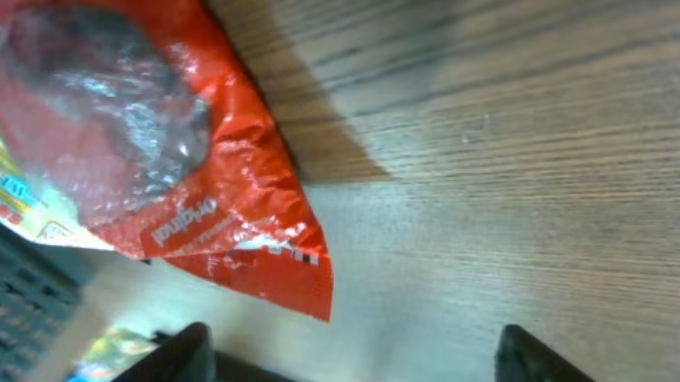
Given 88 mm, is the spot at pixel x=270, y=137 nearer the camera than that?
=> no
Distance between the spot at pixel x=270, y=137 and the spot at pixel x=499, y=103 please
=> 80 mm
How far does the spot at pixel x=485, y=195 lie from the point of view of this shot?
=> 142 mm
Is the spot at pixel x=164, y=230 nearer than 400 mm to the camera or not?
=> yes
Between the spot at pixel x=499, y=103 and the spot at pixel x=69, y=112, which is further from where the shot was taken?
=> the spot at pixel x=69, y=112
